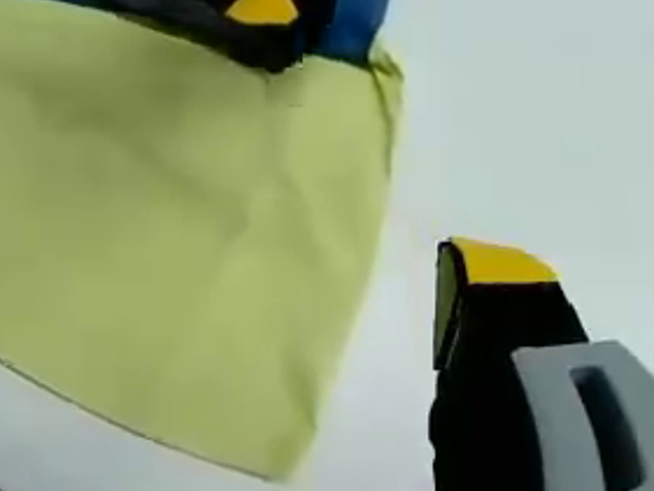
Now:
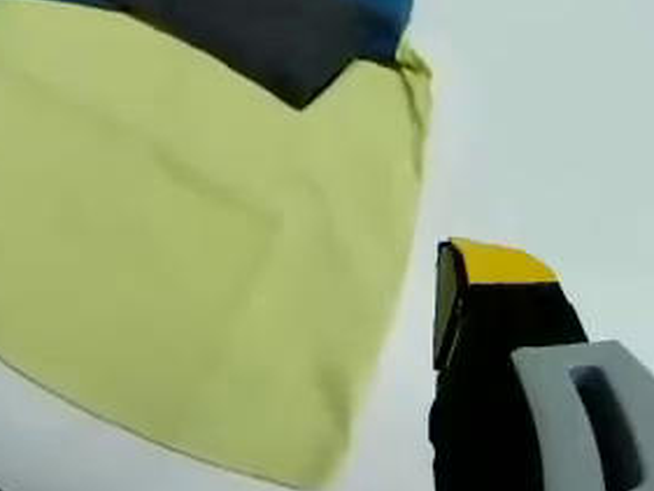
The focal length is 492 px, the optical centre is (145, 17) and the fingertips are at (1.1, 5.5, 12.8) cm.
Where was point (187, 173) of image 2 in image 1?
[164, 170]
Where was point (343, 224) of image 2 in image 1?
[313, 221]
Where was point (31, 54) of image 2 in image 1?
[15, 51]
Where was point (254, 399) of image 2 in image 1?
[223, 390]
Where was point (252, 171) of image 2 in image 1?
[227, 167]
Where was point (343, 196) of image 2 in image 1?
[314, 193]
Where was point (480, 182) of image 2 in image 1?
[451, 182]
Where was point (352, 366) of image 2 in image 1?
[320, 360]
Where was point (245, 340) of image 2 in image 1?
[216, 334]
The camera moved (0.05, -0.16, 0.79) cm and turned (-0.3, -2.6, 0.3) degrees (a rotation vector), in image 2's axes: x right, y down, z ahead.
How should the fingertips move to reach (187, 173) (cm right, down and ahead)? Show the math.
Match in image 1: (164, 170)
Lens distortion: small
With the camera's turn undone = (164, 170) rotated by (0.3, 2.6, -0.3) degrees = (187, 167)
Disparity in y = 167 - 173 = -6 px, too small to triangulate
Depth by eye ≈ 24.2 cm
Right of the camera ≈ 2.1 cm
Down from the camera ≈ 8.0 cm
Offset = (right, down, depth) - fingertips = (2.1, 8.0, 24.2) - (1.1, 5.5, 12.8) = (1.0, 2.5, 11.4) cm
Is that point where the fingertips would close? no
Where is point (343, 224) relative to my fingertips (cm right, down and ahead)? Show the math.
Match in image 1: (313, 221)
Lens distortion: too large to triangulate
Depth by eye ≈ 21.1 cm
Right of the camera ≈ 9.7 cm
Down from the camera ≈ 10.1 cm
Offset = (right, down, depth) - fingertips = (9.7, 10.1, 21.1) - (1.1, 5.5, 12.8) = (8.6, 4.6, 8.3) cm
Is that point where the fingertips would close? no
